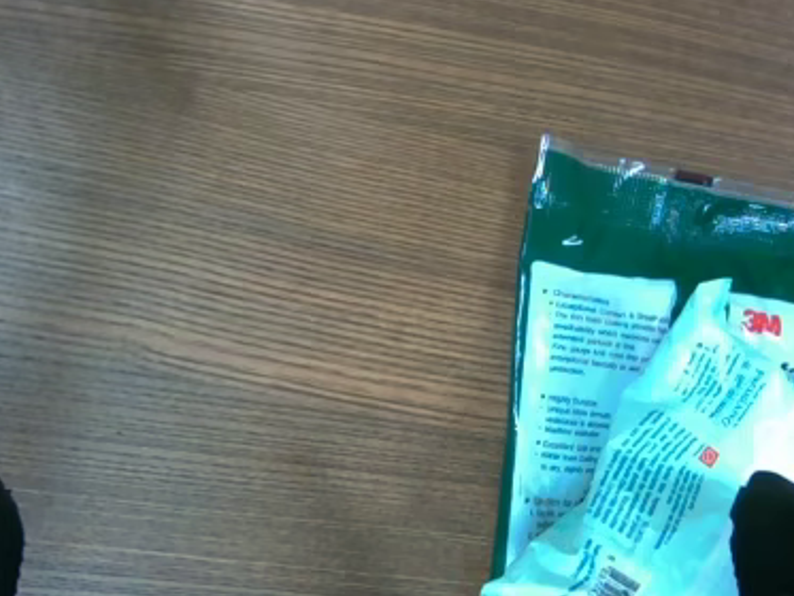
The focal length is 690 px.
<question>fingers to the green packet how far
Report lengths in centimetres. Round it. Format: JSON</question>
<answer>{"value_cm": 18}</answer>
